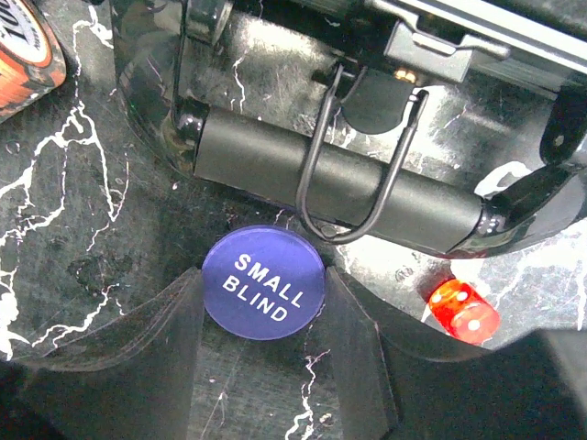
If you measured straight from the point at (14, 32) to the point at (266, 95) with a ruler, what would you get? 0.072 m.
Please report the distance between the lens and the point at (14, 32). 0.099 m.
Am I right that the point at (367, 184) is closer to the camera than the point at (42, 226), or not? Yes.
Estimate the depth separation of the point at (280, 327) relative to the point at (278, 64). 0.024 m.
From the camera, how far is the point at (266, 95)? 0.131 m.
